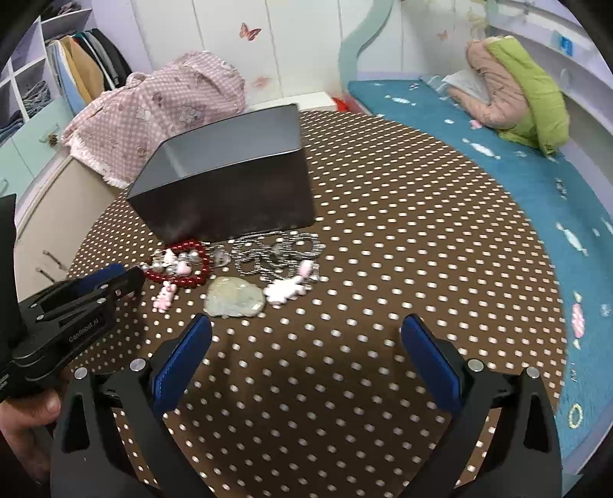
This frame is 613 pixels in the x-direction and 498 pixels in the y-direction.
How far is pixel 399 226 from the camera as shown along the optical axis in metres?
0.174

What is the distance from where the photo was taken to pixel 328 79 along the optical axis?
1181mm

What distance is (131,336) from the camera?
14.6cm

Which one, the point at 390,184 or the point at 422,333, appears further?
the point at 390,184

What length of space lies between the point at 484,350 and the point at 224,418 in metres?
0.166

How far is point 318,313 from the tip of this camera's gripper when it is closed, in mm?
16

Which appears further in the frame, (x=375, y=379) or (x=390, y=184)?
(x=390, y=184)

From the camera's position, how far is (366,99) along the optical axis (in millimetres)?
999

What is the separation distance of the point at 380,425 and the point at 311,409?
1.57 inches

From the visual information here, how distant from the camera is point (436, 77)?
1051 mm

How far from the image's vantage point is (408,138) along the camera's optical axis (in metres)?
0.248

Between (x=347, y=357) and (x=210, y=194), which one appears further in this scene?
(x=210, y=194)

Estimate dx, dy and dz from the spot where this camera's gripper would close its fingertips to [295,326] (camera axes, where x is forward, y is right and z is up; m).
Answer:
(0.012, -0.008, -0.011)

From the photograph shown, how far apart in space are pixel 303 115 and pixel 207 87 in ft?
2.815

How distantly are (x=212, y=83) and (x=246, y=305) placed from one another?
3.725ft

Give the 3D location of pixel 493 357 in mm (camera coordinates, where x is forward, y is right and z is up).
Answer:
(103, 119, -68)

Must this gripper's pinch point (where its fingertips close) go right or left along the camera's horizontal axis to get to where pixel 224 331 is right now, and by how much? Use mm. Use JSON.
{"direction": "left", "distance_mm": 55}

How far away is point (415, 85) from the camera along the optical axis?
1.103m

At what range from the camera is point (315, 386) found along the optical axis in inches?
4.62

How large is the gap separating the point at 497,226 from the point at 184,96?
0.988 metres

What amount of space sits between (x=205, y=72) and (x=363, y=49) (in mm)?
909

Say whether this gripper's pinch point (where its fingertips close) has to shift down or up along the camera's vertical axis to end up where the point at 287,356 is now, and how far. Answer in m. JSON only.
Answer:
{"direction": "down", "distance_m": 0.027}

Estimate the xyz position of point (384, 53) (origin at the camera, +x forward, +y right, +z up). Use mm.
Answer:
(1011, 476, 1202)

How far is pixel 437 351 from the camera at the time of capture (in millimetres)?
75

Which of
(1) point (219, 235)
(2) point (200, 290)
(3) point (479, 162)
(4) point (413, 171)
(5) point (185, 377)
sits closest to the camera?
(5) point (185, 377)

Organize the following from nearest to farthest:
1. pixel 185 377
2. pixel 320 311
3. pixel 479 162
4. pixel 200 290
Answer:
1. pixel 185 377
2. pixel 320 311
3. pixel 200 290
4. pixel 479 162

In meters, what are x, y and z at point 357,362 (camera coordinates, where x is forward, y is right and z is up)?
(0.122, 0.029, -0.065)
